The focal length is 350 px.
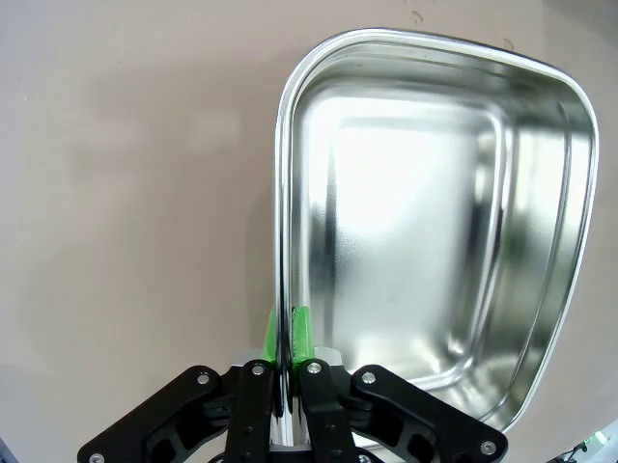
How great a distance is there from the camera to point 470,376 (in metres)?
0.19

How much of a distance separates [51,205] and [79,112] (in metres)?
0.05

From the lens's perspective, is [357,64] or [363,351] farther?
[363,351]

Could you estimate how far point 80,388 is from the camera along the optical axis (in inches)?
6.85

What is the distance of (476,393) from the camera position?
0.19 meters

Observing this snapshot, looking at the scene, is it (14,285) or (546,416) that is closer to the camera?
(14,285)

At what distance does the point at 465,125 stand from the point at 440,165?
0.077ft

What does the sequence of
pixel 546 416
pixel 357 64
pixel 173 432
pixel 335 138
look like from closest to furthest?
pixel 173 432
pixel 357 64
pixel 335 138
pixel 546 416

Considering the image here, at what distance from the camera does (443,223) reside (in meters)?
0.17

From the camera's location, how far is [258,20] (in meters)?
0.13

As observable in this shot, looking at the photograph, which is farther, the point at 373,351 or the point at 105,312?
the point at 373,351

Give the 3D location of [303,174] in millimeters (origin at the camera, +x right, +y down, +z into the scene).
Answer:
(-2, -27, 150)

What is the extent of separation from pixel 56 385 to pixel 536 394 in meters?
0.36

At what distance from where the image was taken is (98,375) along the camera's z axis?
172 millimetres

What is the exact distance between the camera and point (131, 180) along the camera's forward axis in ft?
0.47

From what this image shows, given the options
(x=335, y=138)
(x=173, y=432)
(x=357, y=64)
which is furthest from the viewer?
(x=335, y=138)

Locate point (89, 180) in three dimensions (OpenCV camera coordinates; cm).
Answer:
(-10.1, -2.6, 13.9)

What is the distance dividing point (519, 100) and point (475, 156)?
1.45 inches

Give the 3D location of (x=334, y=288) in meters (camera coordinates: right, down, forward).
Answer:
(0.012, 0.025, 0.169)

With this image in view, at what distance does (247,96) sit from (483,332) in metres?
0.18

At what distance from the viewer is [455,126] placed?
0.494 ft

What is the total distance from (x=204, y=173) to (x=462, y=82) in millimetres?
120

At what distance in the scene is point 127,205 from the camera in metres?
0.14
